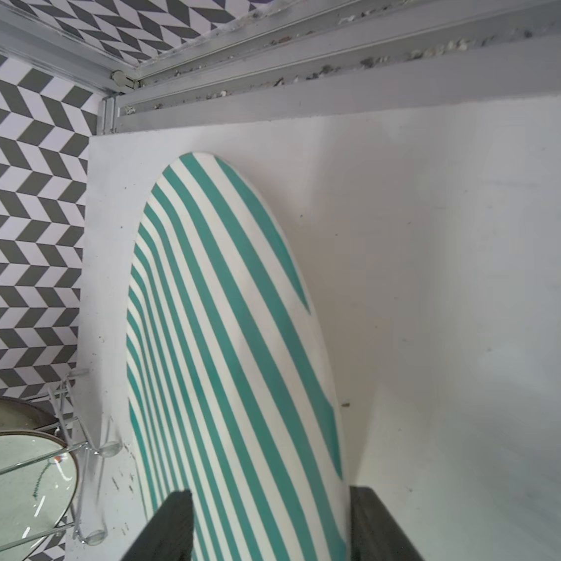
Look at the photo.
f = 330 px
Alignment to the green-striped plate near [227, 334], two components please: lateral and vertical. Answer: About 0.3 centimetres left and 0.1 centimetres up.
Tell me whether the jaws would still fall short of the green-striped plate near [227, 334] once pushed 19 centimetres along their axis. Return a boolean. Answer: False
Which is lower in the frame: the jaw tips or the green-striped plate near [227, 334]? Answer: The jaw tips are lower in the frame.
